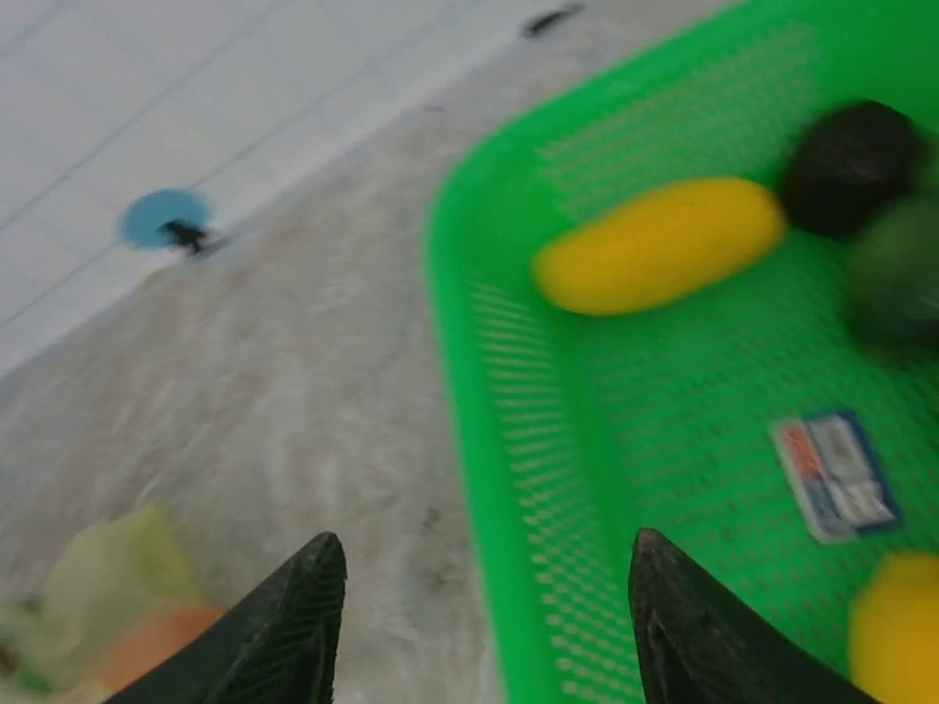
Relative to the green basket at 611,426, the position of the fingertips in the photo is lower.
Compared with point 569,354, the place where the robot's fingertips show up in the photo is lower.
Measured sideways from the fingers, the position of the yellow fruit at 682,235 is 96mm to the right.
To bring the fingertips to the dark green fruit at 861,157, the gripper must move 164mm to the right, 41mm up and 191mm forward.
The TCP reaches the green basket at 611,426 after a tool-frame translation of 68mm to the right, 96mm down and 188mm forward.
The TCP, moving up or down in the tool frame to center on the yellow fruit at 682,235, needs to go 3mm up.
